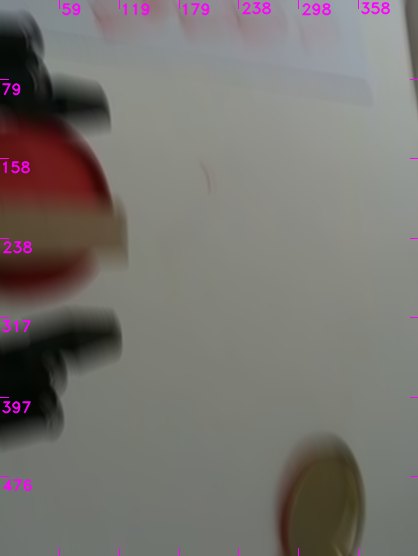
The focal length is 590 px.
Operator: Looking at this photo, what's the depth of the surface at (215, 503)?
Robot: 292 millimetres.
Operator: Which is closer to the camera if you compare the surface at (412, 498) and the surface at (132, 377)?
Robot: The surface at (132, 377).
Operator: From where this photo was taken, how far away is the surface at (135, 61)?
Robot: 264 millimetres.
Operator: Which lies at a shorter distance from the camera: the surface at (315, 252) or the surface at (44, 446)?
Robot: The surface at (44, 446).
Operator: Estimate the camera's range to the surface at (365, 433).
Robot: 356 millimetres.
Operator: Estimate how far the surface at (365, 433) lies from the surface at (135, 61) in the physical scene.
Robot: 247 millimetres.
